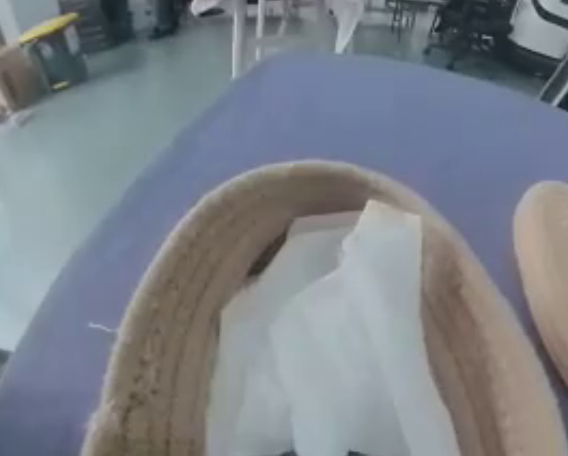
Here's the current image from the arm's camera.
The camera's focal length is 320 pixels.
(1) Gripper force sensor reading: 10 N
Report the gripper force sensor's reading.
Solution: 10 N
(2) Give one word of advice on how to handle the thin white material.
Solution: Gently
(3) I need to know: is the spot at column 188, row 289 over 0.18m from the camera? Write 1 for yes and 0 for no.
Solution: 0
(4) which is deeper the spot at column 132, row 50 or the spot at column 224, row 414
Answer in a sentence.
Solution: That's the spot at column 132, row 50.
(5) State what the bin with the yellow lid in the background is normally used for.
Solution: holding waste or recycling
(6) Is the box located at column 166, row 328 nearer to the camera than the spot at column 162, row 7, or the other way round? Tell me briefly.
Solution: Going with the box located at column 166, row 328.
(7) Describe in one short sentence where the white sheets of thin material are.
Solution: The white sheets are inside the tan woven basket.
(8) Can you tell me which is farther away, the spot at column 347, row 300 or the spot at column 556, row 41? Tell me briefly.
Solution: Looks like the spot at column 556, row 41.
